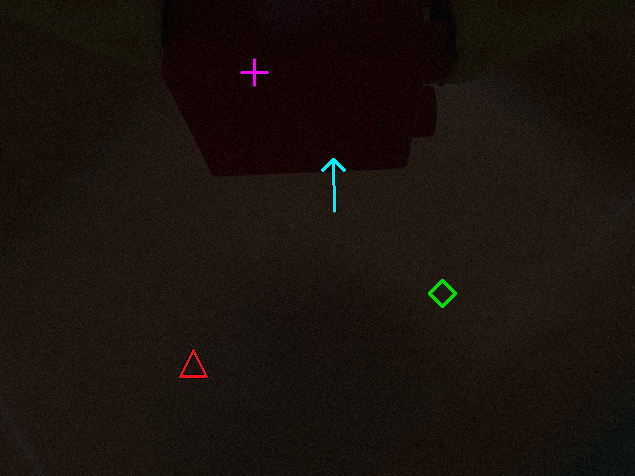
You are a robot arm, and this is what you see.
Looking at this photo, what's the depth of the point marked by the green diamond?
I'd estimate 14.7 cm.

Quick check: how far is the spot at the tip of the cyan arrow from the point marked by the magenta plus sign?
My estimate is 2.6 cm.

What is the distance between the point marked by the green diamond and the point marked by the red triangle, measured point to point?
~7.7 cm

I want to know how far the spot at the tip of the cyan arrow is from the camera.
I'd estimate 9.5 cm.

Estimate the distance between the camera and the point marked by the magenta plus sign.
That's 7.3 cm.

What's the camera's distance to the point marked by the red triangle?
That's 16.0 cm.

